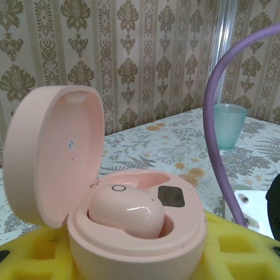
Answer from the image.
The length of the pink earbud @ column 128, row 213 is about 0.8 inches.
